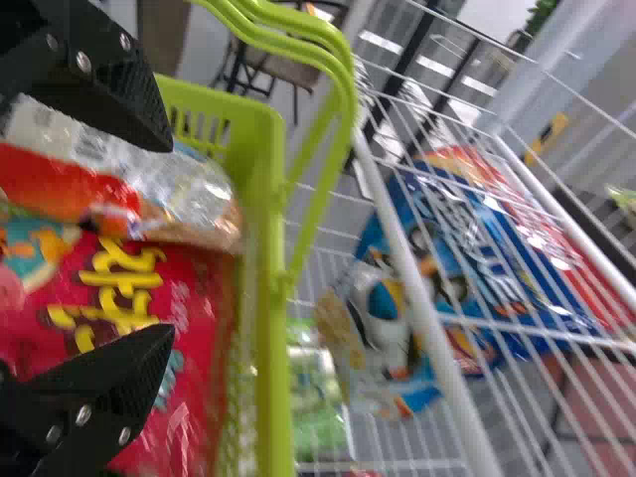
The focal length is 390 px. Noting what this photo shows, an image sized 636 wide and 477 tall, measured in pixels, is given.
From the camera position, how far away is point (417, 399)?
430 millimetres

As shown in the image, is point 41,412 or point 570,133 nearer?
point 41,412

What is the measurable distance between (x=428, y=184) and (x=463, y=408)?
0.307 m

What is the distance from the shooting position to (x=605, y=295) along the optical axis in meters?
0.365

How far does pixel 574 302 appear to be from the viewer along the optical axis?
0.361 meters

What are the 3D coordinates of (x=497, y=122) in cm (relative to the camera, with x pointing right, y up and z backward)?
(23.8, 15.5, -53.0)

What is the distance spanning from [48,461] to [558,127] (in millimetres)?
2206

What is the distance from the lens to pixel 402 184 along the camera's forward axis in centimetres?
45.0

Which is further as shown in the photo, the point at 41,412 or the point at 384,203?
the point at 384,203

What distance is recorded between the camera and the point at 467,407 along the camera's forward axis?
0.184m

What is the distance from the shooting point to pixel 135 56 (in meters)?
0.128

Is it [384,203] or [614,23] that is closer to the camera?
[384,203]

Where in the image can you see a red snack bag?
[109, 298]

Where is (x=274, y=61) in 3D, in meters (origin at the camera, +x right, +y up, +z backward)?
(-0.224, 0.823, -1.827)

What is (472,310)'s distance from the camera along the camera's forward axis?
375mm

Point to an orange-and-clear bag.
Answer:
[149,189]

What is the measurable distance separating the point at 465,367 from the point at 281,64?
177.3cm

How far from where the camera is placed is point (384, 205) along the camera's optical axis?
28.1cm

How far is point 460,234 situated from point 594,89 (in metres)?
1.805
